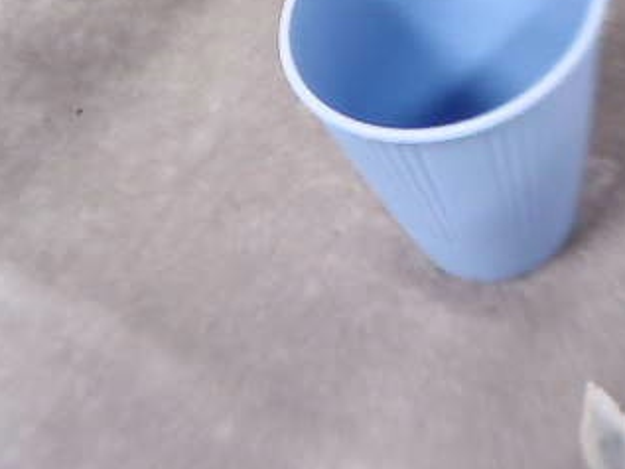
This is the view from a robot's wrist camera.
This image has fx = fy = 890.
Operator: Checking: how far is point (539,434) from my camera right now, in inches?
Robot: About 10.7 inches
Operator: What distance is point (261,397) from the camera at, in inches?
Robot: About 12.1 inches
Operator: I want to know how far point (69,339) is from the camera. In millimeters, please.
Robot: About 342 millimeters
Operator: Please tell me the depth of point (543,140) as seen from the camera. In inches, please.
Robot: About 8.7 inches
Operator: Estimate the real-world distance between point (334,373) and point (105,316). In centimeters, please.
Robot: About 9.8 centimeters
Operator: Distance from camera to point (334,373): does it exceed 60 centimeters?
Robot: Nope
